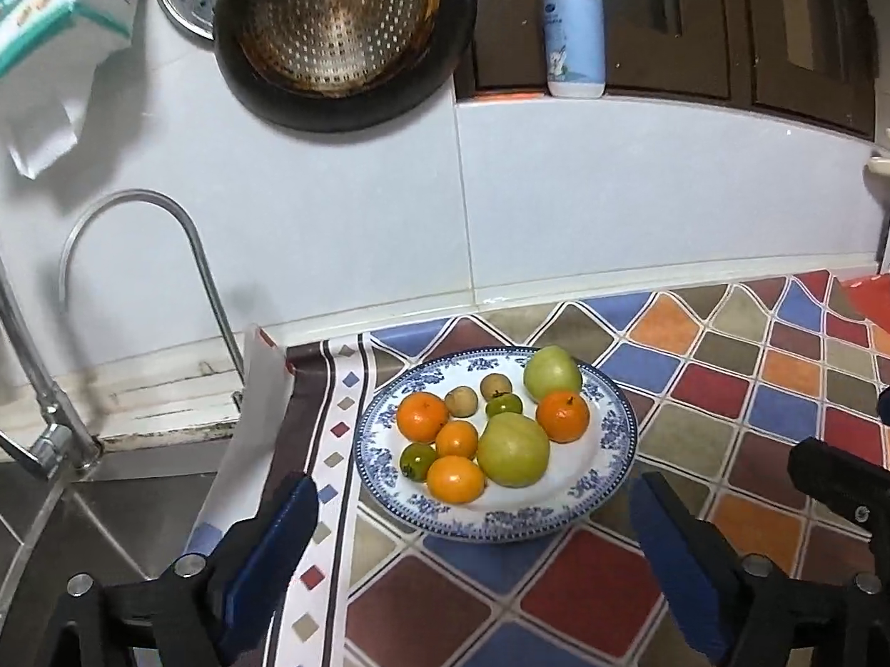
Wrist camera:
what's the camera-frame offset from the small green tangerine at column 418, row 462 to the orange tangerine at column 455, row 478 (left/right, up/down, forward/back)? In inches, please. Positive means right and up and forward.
(1, 0, -1)

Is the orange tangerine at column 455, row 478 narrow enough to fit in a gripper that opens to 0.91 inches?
no

